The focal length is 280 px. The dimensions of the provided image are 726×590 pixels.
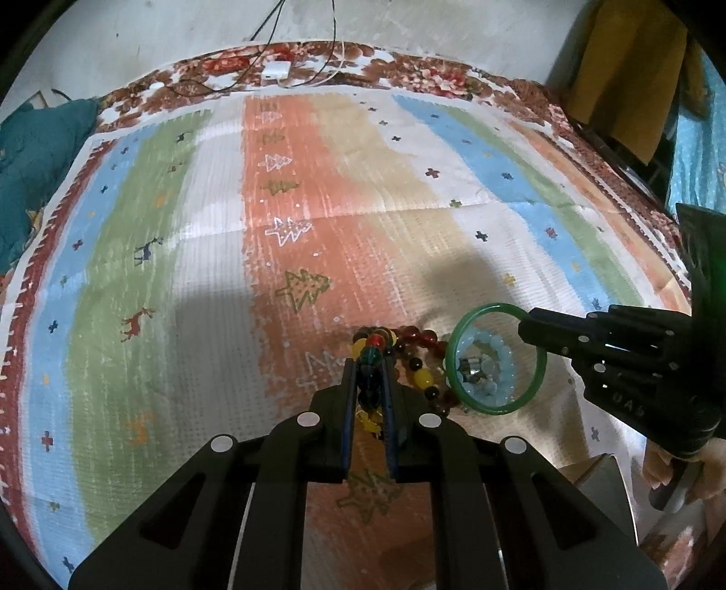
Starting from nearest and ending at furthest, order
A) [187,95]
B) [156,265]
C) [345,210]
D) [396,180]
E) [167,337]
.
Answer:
[167,337] < [156,265] < [345,210] < [396,180] < [187,95]

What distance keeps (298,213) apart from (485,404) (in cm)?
22.5

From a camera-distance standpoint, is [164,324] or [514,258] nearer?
[164,324]

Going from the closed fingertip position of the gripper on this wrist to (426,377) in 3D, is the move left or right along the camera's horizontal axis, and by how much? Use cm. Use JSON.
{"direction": "right", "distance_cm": 3.7}

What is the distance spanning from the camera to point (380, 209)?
0.891ft

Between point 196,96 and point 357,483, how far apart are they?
0.75m

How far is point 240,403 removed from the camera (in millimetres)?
153

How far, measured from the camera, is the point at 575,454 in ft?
0.50

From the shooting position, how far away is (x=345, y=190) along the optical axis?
28.2cm

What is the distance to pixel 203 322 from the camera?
0.18m

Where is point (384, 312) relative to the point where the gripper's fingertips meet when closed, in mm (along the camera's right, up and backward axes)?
(13, 25, -77)

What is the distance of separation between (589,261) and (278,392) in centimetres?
41.7

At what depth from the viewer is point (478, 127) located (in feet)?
1.62

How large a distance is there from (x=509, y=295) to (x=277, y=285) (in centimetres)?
20.5

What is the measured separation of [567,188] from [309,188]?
1.670 ft

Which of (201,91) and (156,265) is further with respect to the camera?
(201,91)

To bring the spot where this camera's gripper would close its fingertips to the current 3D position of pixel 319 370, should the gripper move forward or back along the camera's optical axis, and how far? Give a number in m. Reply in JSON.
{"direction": "forward", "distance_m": 0.045}

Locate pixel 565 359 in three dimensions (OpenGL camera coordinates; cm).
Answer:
(18.1, -5.5, -20.5)

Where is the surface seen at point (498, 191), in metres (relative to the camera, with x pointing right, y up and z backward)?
(0.182, 0.151, -0.337)

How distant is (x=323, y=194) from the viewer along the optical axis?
0.891 feet

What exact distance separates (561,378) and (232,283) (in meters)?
0.28

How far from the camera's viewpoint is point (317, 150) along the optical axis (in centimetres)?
32.4

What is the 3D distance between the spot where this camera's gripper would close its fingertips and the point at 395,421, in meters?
0.06

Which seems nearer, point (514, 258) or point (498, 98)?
point (514, 258)

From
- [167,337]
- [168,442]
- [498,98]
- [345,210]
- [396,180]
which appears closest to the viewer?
[168,442]

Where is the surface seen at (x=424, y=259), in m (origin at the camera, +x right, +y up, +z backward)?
(0.050, 0.036, -0.243)

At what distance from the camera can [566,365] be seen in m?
0.20
